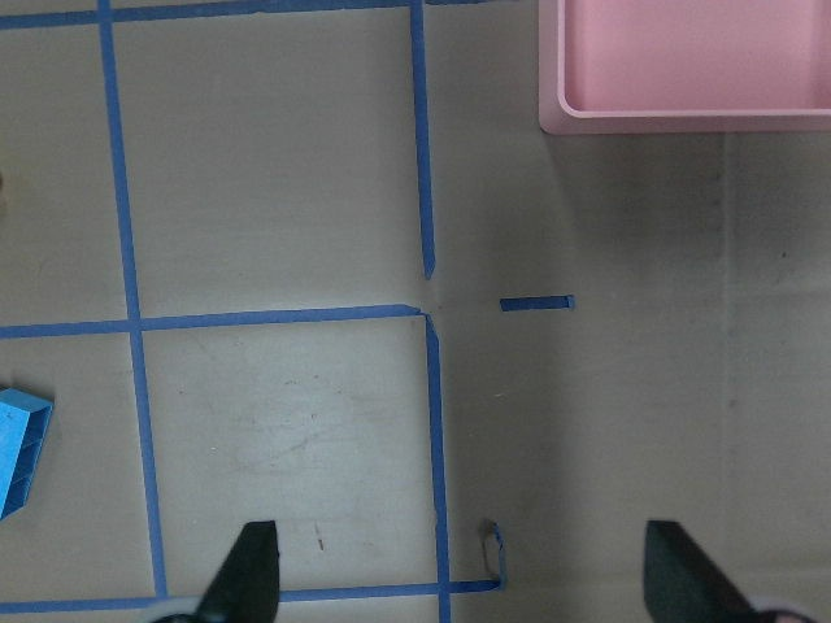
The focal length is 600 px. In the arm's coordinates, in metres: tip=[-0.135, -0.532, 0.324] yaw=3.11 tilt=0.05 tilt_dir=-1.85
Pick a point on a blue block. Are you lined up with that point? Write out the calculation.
Blue block: pixel (20, 448)
Where the gripper would land: (432, 359)
Gap right in the picture ~ -0.324 m
Gap up in the picture ~ -0.060 m
Picture right, in the arm's axes = (cos(yaw), sin(yaw)) = (cos(3.11), sin(3.11)) = (-1.000, 0.032)
Picture up, in the arm's axes = (-sin(yaw), cos(yaw)) = (-0.032, -1.000)
Move = gap right * picture right + gap up * picture up = -0.324 * (-1.000, 0.032) + (-0.060) * (-0.032, -1.000) = (0.326, 0.050) m
New position = tip + move = (-0.135, -0.532) + (0.326, 0.050) = (0.191, -0.482) m
Distance to move = sqrt(0.326**2 + 0.050**2) = 0.330 m
Lined up (within 0.02 m)? 0.330 >= 0.02, so no
